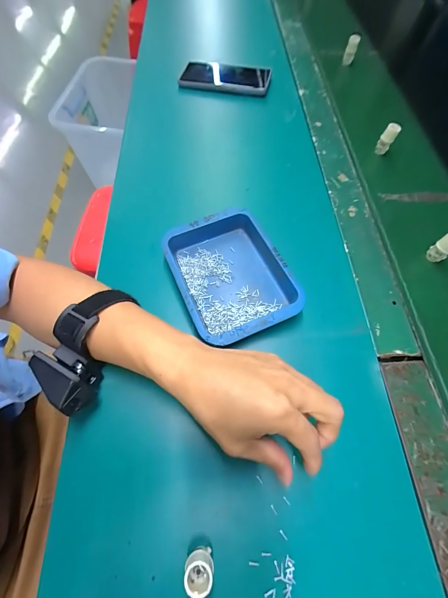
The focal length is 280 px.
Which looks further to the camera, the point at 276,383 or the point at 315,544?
the point at 315,544

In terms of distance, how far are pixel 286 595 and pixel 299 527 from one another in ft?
0.14

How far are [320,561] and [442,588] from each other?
0.09 metres

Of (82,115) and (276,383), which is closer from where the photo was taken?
(276,383)

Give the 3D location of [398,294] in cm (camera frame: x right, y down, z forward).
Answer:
(20.6, -0.5, 32.9)

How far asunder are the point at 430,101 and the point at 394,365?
83.6 cm

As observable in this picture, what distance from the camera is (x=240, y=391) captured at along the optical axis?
19.4cm

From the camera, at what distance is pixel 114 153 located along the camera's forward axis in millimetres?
1005

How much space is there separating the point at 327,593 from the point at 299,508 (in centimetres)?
5.5

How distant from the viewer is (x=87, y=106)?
3.507ft

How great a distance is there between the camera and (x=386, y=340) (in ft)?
0.98

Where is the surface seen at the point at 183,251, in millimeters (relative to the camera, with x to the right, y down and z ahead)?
(-51, -58, 347)

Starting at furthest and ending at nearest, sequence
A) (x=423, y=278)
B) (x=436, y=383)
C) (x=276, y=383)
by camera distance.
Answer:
1. (x=423, y=278)
2. (x=436, y=383)
3. (x=276, y=383)

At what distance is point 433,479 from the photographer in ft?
0.80

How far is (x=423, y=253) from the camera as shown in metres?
0.37

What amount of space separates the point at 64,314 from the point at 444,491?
1.187ft

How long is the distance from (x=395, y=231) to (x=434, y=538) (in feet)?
1.09

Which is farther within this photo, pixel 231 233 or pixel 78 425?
pixel 231 233

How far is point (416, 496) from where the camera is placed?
0.778ft

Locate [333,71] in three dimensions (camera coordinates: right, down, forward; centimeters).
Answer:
(23.1, -47.9, 58.7)

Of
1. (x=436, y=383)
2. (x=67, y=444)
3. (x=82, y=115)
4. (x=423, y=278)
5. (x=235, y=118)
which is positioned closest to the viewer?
(x=67, y=444)

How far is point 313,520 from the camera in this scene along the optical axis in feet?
0.76

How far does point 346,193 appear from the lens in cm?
39.1
